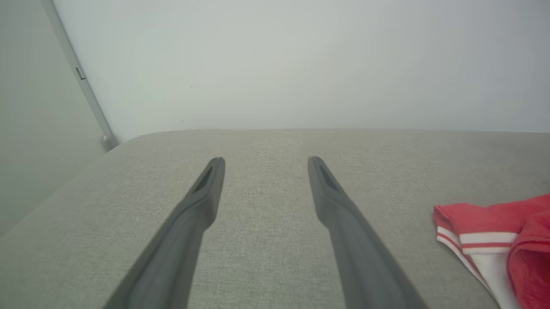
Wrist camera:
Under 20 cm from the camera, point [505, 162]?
No
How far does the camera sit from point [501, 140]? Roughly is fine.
36 cm
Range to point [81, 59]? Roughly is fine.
63 cm
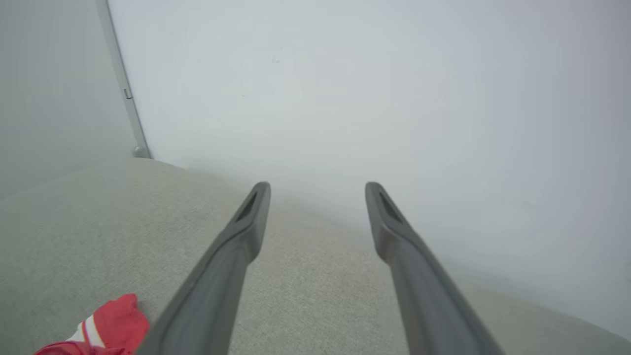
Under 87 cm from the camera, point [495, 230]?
Yes
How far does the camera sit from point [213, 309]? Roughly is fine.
6 cm
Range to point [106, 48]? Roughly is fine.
80 cm
